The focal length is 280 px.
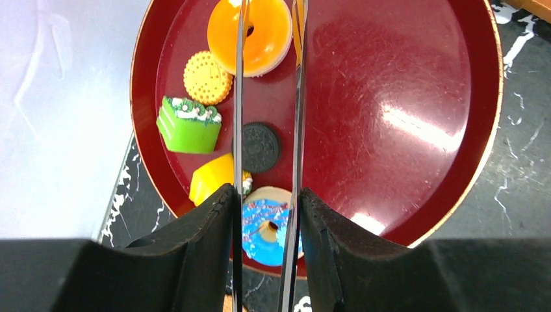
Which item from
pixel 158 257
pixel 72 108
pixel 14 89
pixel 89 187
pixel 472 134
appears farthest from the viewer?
pixel 89 187

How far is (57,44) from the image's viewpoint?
23.9 cm

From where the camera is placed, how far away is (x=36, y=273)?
0.03 metres

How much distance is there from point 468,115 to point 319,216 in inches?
6.83

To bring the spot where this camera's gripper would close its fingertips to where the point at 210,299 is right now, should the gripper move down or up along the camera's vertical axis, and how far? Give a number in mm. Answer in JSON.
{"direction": "down", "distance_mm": 26}

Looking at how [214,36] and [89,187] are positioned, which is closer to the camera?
[214,36]

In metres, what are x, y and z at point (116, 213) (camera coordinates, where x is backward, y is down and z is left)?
(-0.336, 0.066, 0.185)

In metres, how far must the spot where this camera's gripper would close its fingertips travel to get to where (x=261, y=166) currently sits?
0.10

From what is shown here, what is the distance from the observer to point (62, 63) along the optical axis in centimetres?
24.9

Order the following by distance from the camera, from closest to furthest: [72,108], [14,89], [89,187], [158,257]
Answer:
[158,257] → [14,89] → [72,108] → [89,187]

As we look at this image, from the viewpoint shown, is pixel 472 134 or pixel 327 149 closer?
pixel 472 134

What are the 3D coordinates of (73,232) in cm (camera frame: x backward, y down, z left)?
(-36.1, 9.6, 25.7)

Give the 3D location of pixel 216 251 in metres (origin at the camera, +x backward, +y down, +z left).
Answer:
(-0.096, 0.031, 0.018)

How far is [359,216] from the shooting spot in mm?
241

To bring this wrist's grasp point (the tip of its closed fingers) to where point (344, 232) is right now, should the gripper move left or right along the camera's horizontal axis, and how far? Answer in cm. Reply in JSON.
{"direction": "right", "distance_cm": 2.5}

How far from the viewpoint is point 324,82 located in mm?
236

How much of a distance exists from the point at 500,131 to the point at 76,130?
0.39 m

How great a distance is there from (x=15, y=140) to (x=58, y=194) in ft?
0.30

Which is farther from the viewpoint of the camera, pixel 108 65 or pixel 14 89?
pixel 108 65

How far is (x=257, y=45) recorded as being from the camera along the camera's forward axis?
20.9 cm

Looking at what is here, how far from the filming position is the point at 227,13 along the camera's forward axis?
0.21 metres

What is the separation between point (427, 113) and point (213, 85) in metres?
0.18

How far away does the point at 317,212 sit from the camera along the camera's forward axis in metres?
0.10

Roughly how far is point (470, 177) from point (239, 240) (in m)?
0.17

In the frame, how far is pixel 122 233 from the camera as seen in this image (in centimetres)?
33.8

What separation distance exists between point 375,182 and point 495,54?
0.12 m

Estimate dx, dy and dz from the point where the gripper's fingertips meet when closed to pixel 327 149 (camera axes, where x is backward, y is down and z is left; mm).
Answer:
(-93, -25, -51)
